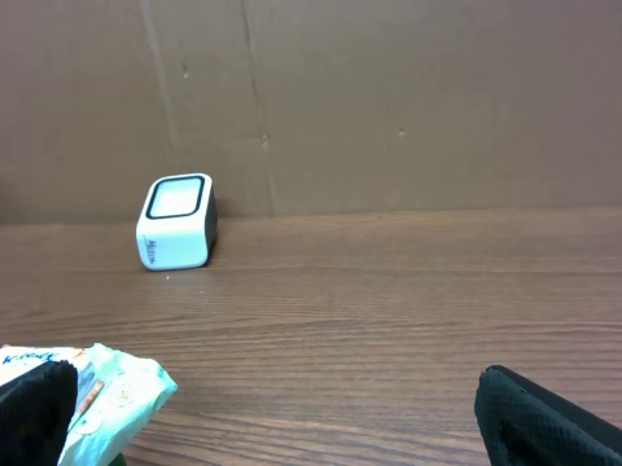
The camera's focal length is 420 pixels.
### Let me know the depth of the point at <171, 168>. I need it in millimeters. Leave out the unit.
641

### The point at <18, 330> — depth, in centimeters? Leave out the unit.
43.3

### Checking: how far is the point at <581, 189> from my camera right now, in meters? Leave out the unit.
0.559

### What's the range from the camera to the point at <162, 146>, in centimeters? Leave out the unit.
62.6

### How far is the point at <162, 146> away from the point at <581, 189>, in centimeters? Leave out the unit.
57.9

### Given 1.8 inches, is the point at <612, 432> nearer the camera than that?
No

